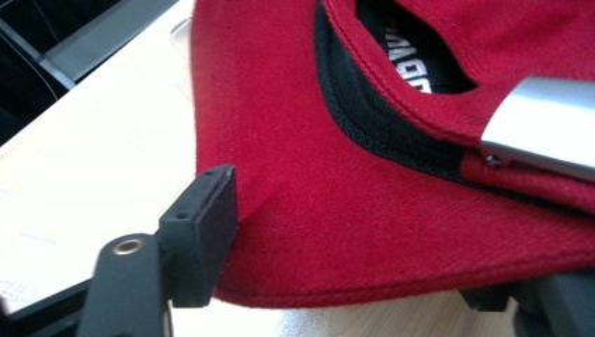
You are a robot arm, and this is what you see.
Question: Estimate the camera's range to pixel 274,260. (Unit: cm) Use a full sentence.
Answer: Pixel 274,260 lies at roughly 9.8 cm from the camera.

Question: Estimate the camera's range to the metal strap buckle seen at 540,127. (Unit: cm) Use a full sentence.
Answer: The metal strap buckle seen at 540,127 lies at roughly 7.2 cm from the camera.

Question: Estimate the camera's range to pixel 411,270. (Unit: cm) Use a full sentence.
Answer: Pixel 411,270 lies at roughly 7.9 cm from the camera.

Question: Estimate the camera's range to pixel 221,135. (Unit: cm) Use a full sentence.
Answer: Pixel 221,135 lies at roughly 16.6 cm from the camera.

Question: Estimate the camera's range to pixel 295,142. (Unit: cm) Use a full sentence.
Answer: Pixel 295,142 lies at roughly 15.0 cm from the camera.

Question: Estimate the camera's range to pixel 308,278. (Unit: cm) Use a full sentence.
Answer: Pixel 308,278 lies at roughly 9.1 cm from the camera.

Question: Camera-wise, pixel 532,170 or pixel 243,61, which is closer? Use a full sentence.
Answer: When pixel 532,170 and pixel 243,61 are compared by distance to the camera, the closer is pixel 532,170.

